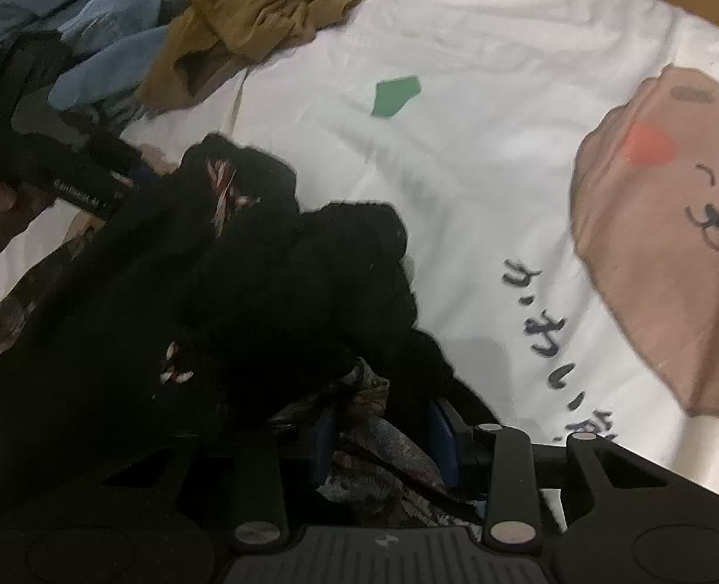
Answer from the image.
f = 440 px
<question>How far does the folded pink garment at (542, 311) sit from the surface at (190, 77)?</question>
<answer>not visible</answer>
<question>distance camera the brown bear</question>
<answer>16.1 centimetres</answer>
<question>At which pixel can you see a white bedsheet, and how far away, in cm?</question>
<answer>(511, 101), 25.7 centimetres</answer>
